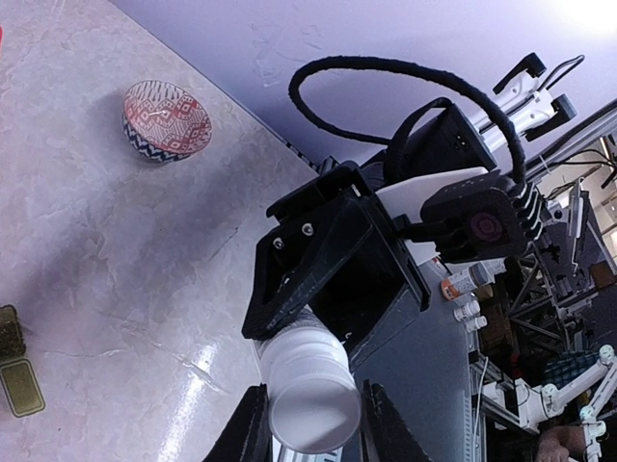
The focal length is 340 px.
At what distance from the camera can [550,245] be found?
138.56 inches

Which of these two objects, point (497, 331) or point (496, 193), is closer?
point (496, 193)

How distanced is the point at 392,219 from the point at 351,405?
4.86 inches

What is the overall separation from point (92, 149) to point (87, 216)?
88 mm

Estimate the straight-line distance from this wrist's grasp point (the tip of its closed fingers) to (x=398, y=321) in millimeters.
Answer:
80

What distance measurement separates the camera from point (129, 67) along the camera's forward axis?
42.2 cm

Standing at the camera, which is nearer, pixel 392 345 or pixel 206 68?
pixel 392 345

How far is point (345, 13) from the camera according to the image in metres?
0.51

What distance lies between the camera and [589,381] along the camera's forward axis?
674 millimetres

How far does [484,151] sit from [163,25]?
0.65 m

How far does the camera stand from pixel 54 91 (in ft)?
1.02

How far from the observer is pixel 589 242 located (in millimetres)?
3092

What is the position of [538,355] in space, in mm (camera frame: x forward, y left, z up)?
(2252, -1893, -1028)

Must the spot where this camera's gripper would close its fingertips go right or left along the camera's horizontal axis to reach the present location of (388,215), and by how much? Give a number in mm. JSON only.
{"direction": "right", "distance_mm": 43}

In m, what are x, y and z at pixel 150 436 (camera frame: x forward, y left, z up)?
(0.231, 0.135, -0.174)

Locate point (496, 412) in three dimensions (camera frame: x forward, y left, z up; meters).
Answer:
(0.645, -0.444, -0.430)

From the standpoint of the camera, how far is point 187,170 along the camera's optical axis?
1.354 feet

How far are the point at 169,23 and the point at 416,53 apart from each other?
1.585 ft

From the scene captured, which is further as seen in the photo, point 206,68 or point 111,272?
point 206,68

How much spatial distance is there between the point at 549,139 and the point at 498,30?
0.25m

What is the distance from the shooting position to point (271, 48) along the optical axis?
57.1 cm

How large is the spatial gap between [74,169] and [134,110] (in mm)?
110

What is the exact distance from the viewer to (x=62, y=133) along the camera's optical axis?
0.30m

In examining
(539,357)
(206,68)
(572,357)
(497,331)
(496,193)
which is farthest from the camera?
(497,331)

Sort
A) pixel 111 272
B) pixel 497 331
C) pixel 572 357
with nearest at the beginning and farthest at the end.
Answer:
pixel 111 272 < pixel 572 357 < pixel 497 331

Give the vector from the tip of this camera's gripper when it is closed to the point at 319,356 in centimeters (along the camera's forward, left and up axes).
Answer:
(0.3, -0.2, 1.3)

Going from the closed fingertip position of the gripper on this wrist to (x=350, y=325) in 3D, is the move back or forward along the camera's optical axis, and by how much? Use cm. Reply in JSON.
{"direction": "forward", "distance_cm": 7.2}
